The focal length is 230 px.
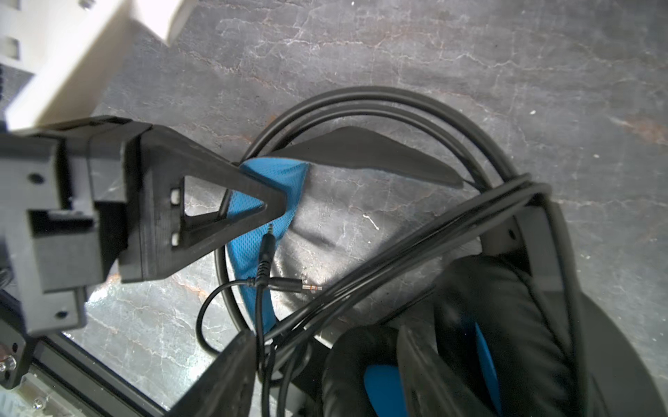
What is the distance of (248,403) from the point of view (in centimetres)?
8.4

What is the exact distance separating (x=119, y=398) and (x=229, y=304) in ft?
0.614

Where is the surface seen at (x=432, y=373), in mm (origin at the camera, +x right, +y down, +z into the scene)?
(31, 45, 68)

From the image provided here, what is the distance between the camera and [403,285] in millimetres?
175

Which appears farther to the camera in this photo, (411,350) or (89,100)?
(89,100)

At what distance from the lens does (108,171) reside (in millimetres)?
78

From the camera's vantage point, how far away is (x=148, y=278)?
11.4 centimetres

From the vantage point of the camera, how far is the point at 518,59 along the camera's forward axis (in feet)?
0.487

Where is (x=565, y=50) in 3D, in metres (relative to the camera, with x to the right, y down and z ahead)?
(0.148, -0.092, 0.144)

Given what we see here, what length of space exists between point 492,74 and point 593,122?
0.222ft

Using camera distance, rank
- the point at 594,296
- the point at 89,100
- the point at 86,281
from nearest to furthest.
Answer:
the point at 86,281, the point at 89,100, the point at 594,296

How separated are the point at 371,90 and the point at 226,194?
0.363 ft

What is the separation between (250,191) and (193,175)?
31 mm

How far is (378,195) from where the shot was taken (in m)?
0.171

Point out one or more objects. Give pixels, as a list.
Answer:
- ear cushion [360, 360]

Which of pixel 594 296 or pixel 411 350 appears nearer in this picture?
pixel 411 350

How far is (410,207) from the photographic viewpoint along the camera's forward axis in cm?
16.9

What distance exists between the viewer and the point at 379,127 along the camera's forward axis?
0.166m
